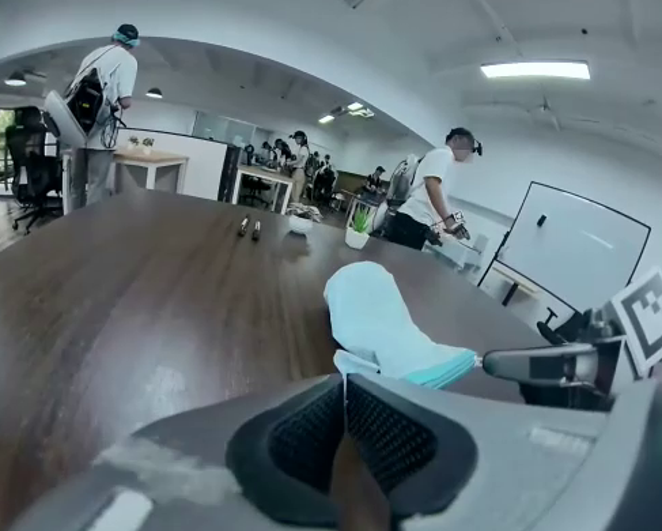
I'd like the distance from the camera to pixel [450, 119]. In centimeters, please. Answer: about 274.0 centimeters
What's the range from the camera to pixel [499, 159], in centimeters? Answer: about 238.9 centimeters
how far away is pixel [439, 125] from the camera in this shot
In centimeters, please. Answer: about 274.7 centimeters
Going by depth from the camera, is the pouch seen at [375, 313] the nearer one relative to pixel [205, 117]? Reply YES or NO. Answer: YES
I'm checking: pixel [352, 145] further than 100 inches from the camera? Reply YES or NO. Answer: YES
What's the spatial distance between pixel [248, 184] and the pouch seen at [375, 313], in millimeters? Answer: about 4155 millimeters
